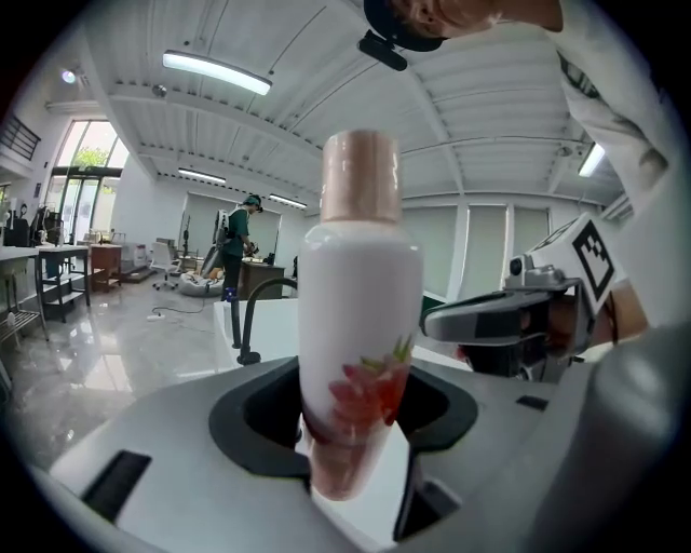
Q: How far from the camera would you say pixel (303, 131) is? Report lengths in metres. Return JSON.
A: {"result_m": 2.17}
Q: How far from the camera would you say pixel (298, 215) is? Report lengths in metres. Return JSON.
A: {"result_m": 6.16}
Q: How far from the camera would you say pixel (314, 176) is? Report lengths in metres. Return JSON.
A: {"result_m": 3.84}
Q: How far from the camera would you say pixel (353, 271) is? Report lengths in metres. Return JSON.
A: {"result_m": 0.05}
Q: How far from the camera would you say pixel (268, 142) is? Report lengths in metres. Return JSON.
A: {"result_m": 2.45}
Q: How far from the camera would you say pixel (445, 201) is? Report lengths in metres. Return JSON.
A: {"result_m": 3.31}
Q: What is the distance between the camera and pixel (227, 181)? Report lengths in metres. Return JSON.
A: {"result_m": 4.18}
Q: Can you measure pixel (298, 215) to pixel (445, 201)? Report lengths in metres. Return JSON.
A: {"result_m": 5.15}
